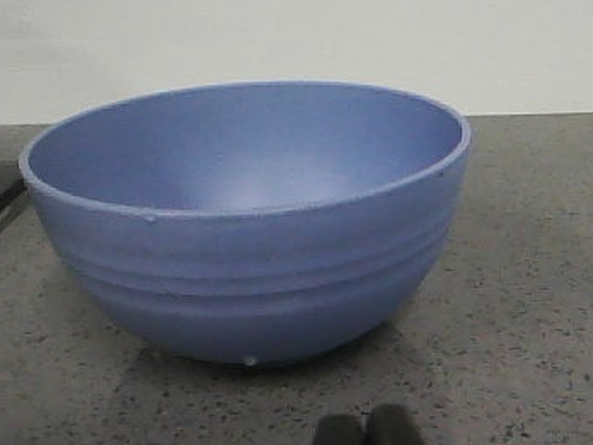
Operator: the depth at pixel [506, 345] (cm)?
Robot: 29.0
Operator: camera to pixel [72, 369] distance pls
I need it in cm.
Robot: 29.6
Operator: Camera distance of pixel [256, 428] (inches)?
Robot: 10.1
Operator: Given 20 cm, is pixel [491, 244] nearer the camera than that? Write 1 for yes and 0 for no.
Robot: 0
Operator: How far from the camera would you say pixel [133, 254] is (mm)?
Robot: 235
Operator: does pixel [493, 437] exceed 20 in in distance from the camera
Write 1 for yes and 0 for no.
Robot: 0
